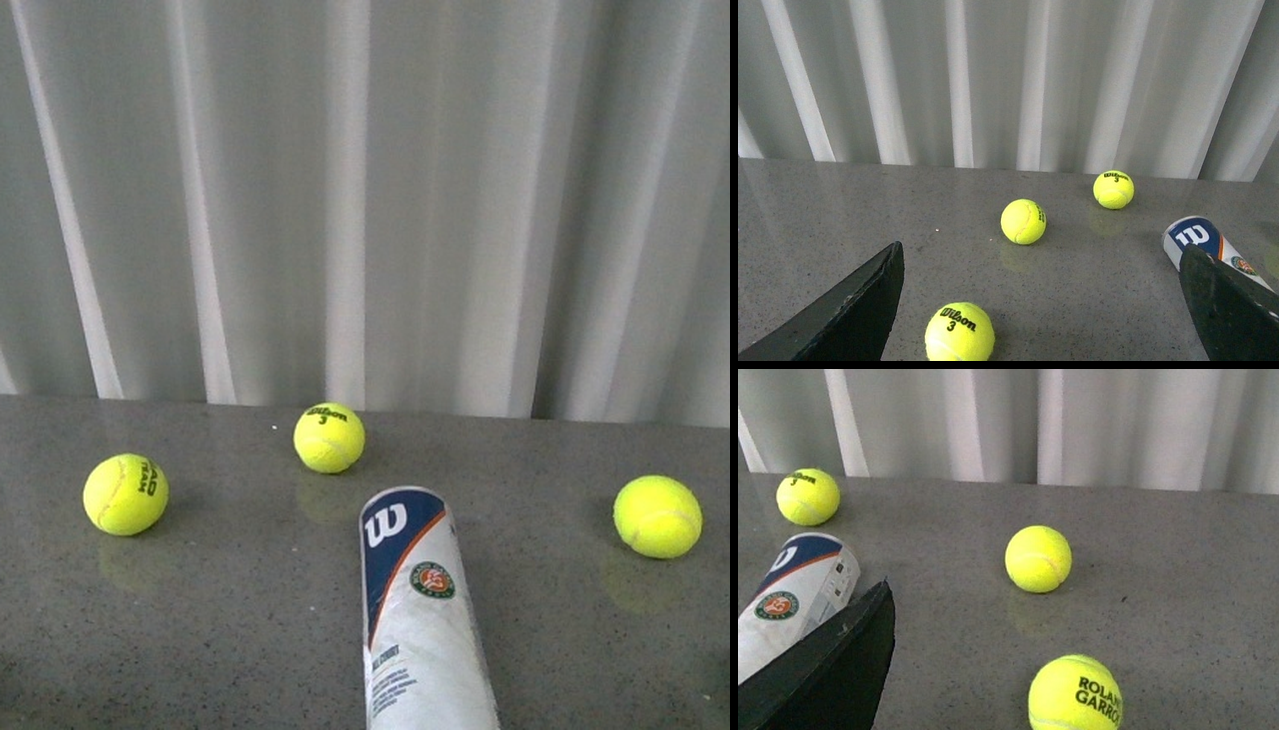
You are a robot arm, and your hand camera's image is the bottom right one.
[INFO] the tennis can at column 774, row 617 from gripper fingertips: 36 centimeters
